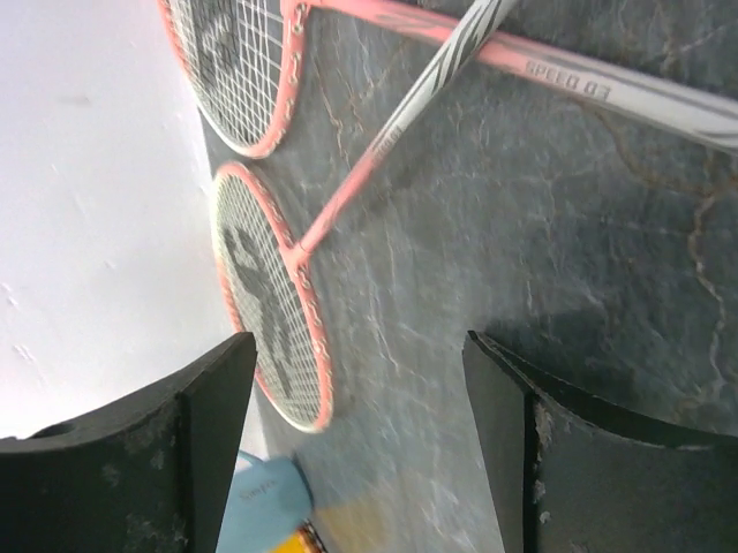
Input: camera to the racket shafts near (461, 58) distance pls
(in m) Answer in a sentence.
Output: The range from the camera to the racket shafts near (461, 58) is 0.101 meters.
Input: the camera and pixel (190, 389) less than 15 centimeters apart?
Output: Yes
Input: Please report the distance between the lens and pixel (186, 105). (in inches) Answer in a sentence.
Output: The depth of pixel (186, 105) is 14.7 inches.
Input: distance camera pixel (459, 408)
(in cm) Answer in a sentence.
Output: Along the camera's viewing axis, pixel (459, 408) is 17.1 centimeters out.
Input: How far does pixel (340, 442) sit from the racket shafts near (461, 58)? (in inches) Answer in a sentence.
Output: The racket shafts near (461, 58) and pixel (340, 442) sit about 10.4 inches from each other.
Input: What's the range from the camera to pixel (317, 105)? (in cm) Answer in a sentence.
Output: The distance from the camera to pixel (317, 105) is 19.3 centimeters.
